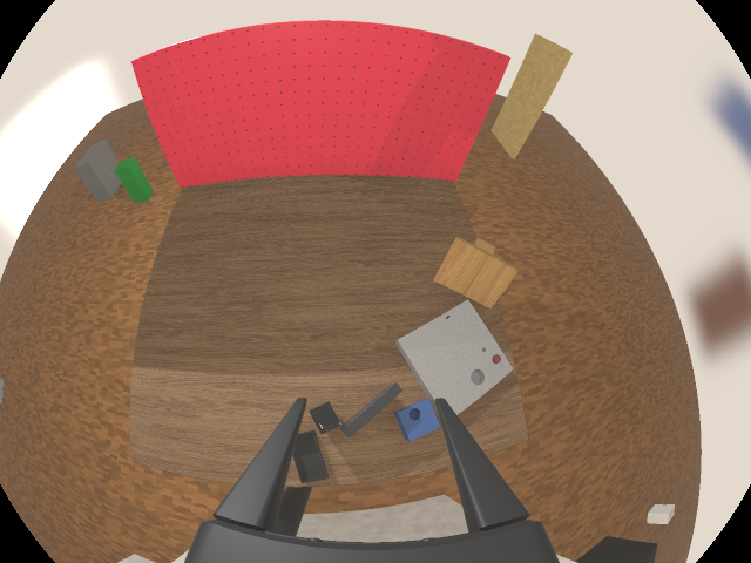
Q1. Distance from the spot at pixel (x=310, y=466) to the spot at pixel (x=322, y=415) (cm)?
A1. 16.7

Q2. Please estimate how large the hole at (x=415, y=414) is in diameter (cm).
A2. 2.5

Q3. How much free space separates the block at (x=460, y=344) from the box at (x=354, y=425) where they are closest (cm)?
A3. 6.3

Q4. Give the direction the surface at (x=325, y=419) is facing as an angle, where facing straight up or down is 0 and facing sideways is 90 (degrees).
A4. 0

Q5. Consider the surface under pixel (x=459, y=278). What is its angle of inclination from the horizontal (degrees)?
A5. 66

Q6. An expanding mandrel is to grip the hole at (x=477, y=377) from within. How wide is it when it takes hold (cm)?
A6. 3.8

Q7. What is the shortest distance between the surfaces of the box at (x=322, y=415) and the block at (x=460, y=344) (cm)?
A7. 19.3

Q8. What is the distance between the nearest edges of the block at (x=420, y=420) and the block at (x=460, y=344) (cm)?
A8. 1.4

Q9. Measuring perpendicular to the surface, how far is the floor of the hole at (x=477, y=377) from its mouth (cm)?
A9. 2.2

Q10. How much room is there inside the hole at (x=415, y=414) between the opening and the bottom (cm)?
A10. 3.2

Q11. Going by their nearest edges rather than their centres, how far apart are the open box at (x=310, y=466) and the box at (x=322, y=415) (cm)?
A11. 1.9

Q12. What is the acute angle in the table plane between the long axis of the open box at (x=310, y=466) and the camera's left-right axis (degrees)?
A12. 73

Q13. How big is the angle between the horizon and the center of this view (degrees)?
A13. 61

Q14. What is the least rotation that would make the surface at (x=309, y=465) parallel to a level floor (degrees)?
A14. 0

